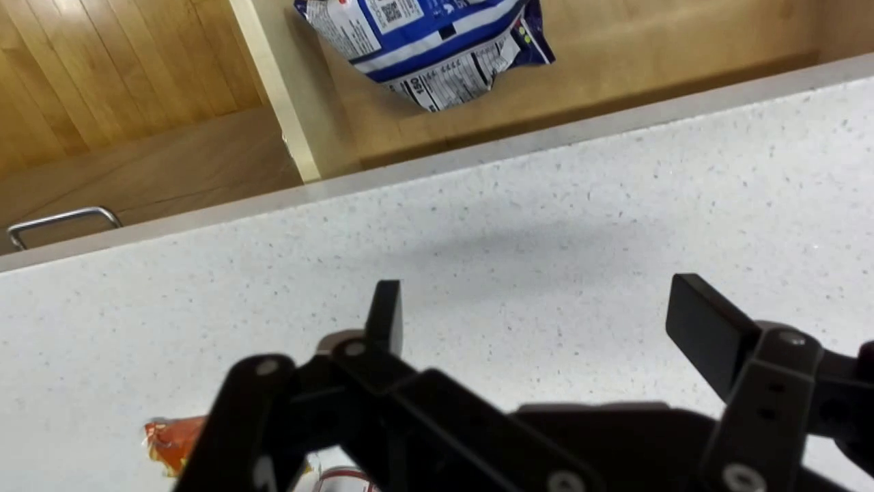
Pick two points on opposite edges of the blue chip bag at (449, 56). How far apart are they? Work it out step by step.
Real span ≈ 14.1 cm
Edges: (344, 56), (554, 56)
Span in pixels = 554 − 344 = 210 px
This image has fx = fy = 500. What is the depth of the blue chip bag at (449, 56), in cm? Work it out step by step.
Depth = focal length × real span ÷ span in pixels = 500 × 14.1 ÷ 210 = 33.6 cm
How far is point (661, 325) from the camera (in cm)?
27.7
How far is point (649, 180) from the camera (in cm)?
24.0
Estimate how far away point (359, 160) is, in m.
0.396
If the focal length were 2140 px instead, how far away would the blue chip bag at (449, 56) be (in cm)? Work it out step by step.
Depth = focal length × real span ÷ span in pixels = 2140 × 14.1 ÷ 210 = 143.7 cm
